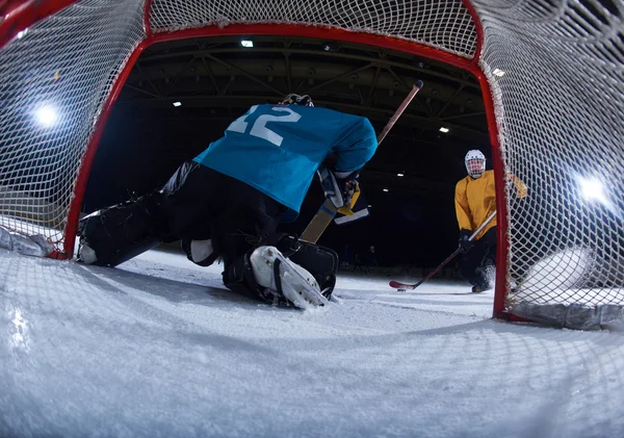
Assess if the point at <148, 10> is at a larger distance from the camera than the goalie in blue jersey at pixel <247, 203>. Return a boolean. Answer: True
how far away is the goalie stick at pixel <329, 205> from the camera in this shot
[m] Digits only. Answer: 2.50
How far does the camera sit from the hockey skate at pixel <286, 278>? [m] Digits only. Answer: 1.56
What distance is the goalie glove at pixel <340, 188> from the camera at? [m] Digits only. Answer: 2.21
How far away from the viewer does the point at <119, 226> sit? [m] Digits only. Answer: 1.97
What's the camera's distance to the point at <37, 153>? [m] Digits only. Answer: 2.01
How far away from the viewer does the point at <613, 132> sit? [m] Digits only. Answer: 1.65
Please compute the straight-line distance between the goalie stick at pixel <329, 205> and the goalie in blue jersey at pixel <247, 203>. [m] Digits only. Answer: 0.85
